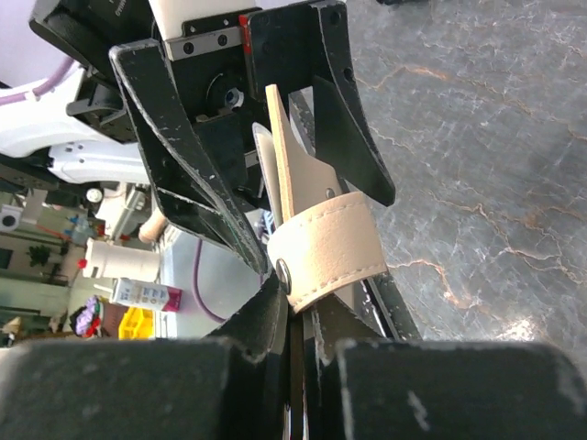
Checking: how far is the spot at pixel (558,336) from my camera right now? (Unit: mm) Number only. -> 273
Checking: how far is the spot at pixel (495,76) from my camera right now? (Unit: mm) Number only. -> 367
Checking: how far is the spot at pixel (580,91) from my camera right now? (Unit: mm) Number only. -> 303
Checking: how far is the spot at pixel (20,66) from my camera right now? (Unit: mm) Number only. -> 648
